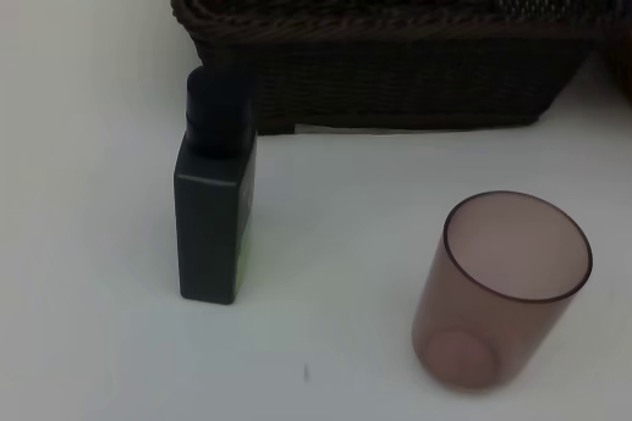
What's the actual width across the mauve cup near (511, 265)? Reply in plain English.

Width-wise, the mauve cup near (511, 265) comes in at 6.6 centimeters.

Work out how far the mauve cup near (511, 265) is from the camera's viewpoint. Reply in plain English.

Judging by eye, the mauve cup near (511, 265) is 39.9 centimeters from the camera.

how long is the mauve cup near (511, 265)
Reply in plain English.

In real life, the mauve cup near (511, 265) is about 10.7 centimeters long.

